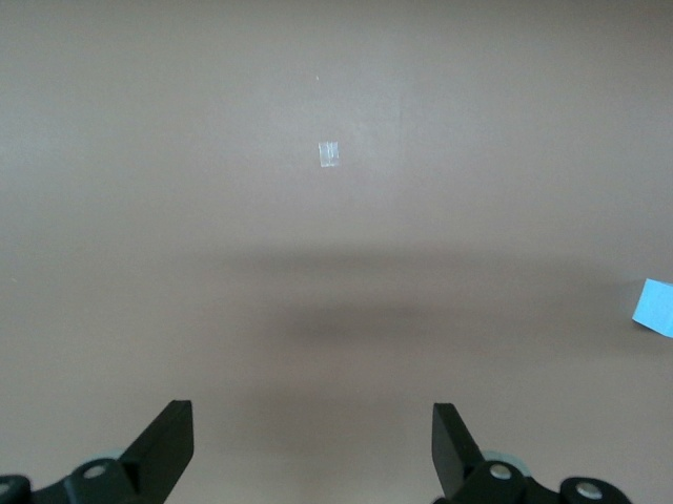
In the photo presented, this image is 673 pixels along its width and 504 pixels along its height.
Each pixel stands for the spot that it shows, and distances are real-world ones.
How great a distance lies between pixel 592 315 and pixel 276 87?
1.695 feet

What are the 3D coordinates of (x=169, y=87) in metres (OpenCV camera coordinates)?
(-0.214, -0.213, 0.511)

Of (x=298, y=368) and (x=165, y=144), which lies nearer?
(x=165, y=144)

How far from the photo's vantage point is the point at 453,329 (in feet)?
1.846

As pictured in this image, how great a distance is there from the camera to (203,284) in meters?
0.563

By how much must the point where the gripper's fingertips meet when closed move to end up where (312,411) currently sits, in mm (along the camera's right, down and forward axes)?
(-29, 165, 432)

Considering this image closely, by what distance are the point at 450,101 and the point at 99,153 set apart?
45.8 cm

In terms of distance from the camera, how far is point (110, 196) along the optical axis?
1.781 feet

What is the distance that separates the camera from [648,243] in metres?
0.528

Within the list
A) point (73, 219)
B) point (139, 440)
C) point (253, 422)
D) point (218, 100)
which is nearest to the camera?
point (139, 440)

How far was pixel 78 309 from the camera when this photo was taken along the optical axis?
0.579 metres

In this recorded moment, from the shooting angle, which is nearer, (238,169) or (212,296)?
(238,169)

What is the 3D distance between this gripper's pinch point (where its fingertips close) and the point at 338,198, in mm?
392

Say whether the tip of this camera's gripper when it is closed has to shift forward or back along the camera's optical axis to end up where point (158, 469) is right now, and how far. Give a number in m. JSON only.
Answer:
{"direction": "back", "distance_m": 0.041}

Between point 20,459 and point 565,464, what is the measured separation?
83.5 cm

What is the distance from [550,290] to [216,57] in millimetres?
528

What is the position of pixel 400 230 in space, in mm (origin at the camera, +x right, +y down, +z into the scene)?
(79, -34, 537)

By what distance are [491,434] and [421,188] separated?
374 millimetres

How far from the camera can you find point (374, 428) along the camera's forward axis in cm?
59.9

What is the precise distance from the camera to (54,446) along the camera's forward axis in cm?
62.7

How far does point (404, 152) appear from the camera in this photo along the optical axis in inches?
20.33

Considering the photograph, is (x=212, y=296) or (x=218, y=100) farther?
(x=212, y=296)

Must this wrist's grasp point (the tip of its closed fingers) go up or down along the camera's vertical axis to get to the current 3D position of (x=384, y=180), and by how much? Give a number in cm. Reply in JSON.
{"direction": "up", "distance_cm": 16.1}

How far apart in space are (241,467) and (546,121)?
25.63 inches

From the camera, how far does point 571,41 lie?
0.482 m

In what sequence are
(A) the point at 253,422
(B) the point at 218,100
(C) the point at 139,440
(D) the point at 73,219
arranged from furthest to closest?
(A) the point at 253,422 → (D) the point at 73,219 → (B) the point at 218,100 → (C) the point at 139,440

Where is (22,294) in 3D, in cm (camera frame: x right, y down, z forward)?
(-45.3, 5.4, 57.7)
